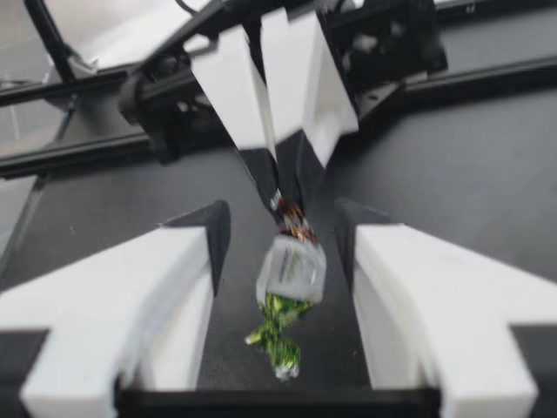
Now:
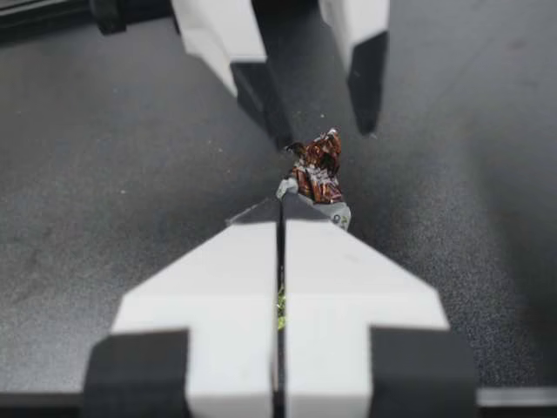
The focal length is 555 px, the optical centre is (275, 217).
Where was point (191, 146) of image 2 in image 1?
[252, 272]
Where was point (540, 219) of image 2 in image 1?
out of view
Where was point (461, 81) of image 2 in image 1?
[505, 222]
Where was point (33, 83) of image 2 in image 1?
[110, 209]
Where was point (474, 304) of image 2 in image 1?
out of view
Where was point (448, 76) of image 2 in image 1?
[492, 217]
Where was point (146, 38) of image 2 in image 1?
[214, 174]
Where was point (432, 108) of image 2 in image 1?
[479, 246]
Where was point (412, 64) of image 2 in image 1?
[457, 204]
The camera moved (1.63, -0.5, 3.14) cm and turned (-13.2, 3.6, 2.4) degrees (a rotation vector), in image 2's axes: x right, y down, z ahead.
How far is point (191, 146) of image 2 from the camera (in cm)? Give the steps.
Same point in image 1: (252, 272)
Lens distortion: small
Without the rotation = (252, 272) rotated by (13.2, -3.6, -2.4) degrees = (216, 145)
Parallax in x = 216 − 191 = 25 px
Pixels from centre = 216 − 275 = -59 px
Depth = (focal length × move right − pixels from centre × move ahead) ÷ parallax = (555 × 1.63 − (-59) × 3.14) ÷ 25 = (904.65 − (-185.26)) ÷ 25 = 1089.91 ÷ 25 = 43.6 cm
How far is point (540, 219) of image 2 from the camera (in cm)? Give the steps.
Same point in image 1: out of view, so can't triangulate
Depth ≈ 35.8 cm
